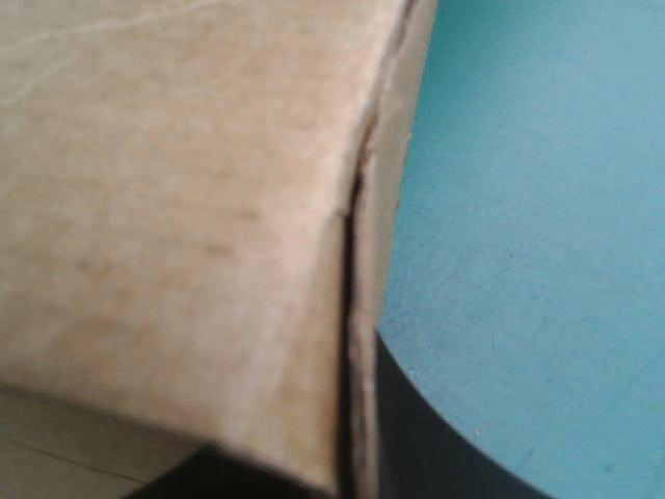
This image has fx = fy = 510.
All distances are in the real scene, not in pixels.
**how far between the spot at pixel (x=581, y=366) and the spot at pixel (x=654, y=218)
Answer in a sentence.**
The spot at pixel (x=581, y=366) and the spot at pixel (x=654, y=218) are 0.109 m apart.

**Distance from the spot at pixel (x=453, y=348) to the spot at pixel (x=505, y=166)? Answer in a sentence.**
The actual distance between the spot at pixel (x=505, y=166) and the spot at pixel (x=453, y=348) is close to 0.124 m.

**Between the spot at pixel (x=581, y=366) and the spot at pixel (x=563, y=105), which is at greater depth? Answer in a sentence.**
In terms of distance to the camera, between the spot at pixel (x=581, y=366) and the spot at pixel (x=563, y=105) the larger belongs to the spot at pixel (x=563, y=105).

**Between the spot at pixel (x=606, y=20) and the spot at pixel (x=563, y=105), what's the distance? Answer in a sentence.**
Measured in 3D, the distance from the spot at pixel (x=606, y=20) to the spot at pixel (x=563, y=105) is 0.097 m.

**Is the spot at pixel (x=654, y=218) in front of the spot at pixel (x=588, y=477), as seen from the camera? True or false?**
False

**How far into the scene is the spot at pixel (x=453, y=348), counting from the camera? Answer in a sentence.**
The estimated depth of the spot at pixel (x=453, y=348) from the camera is 0.275 m.

